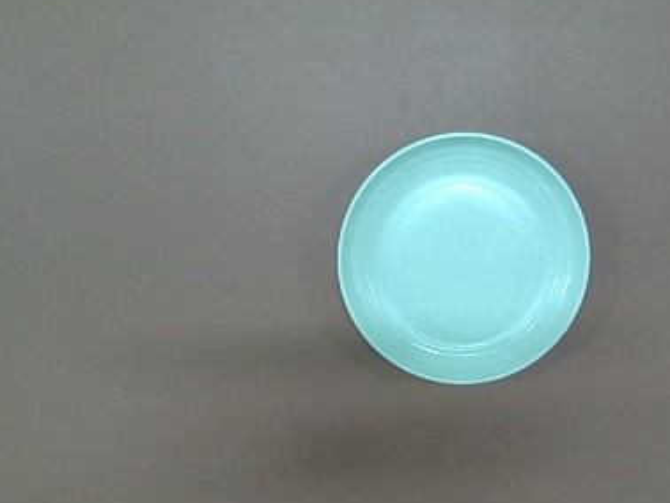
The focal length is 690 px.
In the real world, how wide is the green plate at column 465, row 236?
About 19.5 cm.
